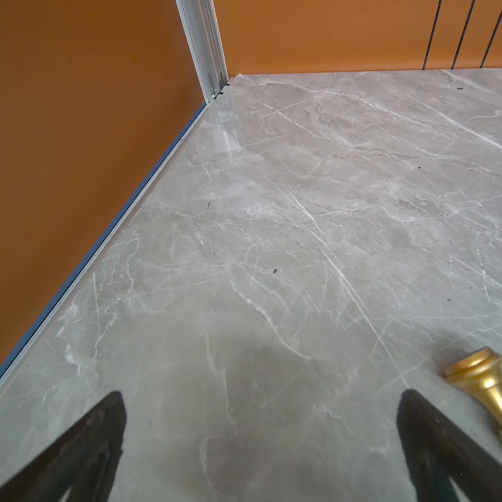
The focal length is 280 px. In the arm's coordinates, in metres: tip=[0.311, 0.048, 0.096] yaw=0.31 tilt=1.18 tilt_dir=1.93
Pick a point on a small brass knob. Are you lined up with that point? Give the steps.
Small brass knob: at (497, 404)
Going straight down, the gripper lands at: (284, 448)
Gap right in the image ~ 0.113 m
Gap up in the image ~ 0.013 m
Image right, in the arm's axes = (cos(yaw), sin(yaw)) = (cos(0.31), sin(0.31)) = (0.952, 0.305)
Image up, in the arm's axes = (-sin(yaw), cos(yaw)) = (-0.305, 0.952)
Move = gap right * image right + gap up * image up = 0.113 * (0.952, 0.305) + 0.013 * (-0.305, 0.952) = (0.104, 0.047) m
Goal = tip + move = (0.311, 0.048) + (0.104, 0.047) = (0.415, 0.095) m
Distance to move = sqrt(0.104**2 + 0.047**2) = 0.114 m
Lined up (within 0.02 m)? 0.114 >= 0.02, so no
